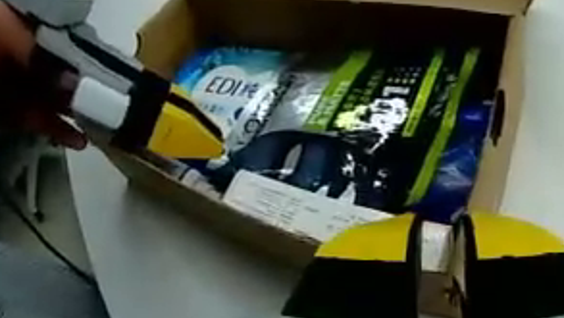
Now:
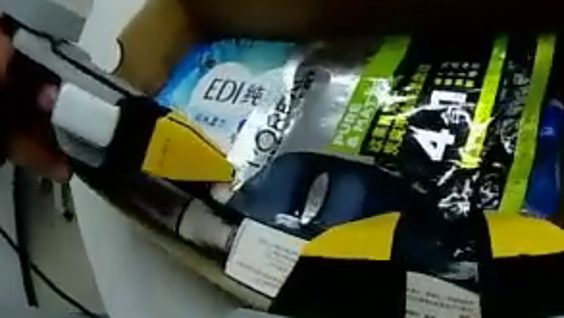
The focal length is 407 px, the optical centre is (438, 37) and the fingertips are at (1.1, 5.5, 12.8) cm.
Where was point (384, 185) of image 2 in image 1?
[343, 151]
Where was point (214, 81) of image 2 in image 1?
[215, 79]
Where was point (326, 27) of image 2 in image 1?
[309, 39]
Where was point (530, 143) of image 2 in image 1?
[450, 121]
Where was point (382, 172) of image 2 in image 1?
[343, 142]
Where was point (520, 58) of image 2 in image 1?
[453, 64]
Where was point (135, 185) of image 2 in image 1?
[140, 153]
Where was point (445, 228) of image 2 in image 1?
[385, 177]
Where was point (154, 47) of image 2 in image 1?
[163, 49]
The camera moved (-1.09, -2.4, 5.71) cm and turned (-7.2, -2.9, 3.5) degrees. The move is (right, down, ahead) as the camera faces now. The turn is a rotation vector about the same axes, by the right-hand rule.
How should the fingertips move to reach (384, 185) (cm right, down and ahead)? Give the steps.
Same point in image 1: (343, 151)
Lens distortion: small
With the camera's turn undone = (343, 151) rotated by (7.2, 2.9, -3.5) degrees = (372, 101)
Disparity in y = 101 - 185 = -84 px
Pixels from centre = 101 - 37 = 64 px
Depth = (focal length × move down - pixels from centre × move ahead) / disparity = (407 × (-2.4) - 64 × 5.71) / (-84) = (-976.8 - 365.44) / (-84) = -1342.24 / (-84) = 16.0 cm
Right of the camera ≈ -2.3 cm
Down from the camera ≈ 6.2 cm
From the fingertips = (right, down, depth) - fingertips = (-2.3, 6.2, 16.0) - (1.1, 5.5, 12.8) = (-3.4, 0.7, 3.2) cm
Between the fingers? no
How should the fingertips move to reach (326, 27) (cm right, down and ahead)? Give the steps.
Same point in image 1: (309, 39)
Lens distortion: small
With the camera's turn undone = (309, 39) rotated by (7.2, 2.9, -3.5) degrees = (329, -5)
Disparity in y = -5 - 27 = -32 px
Pixels from centre = -5 - 37 = -42 px
Depth = (focal length × move down - pixels from centre × move ahead) / disparity = (407 × (-2.4) - (-42) × 5.71) / (-32) = (-976.8 - (-239.82)) / (-32) = -736.98 / (-32) = 23.0 cm
Right of the camera ≈ -6.5 cm
Down from the camera ≈ -0.6 cm
From the fingertips = (right, down, depth) - fingertips = (-6.5, -0.6, 23.0) - (1.1, 5.5, 12.8) = (-7.6, -6.1, 10.2) cm
Between the fingers? no
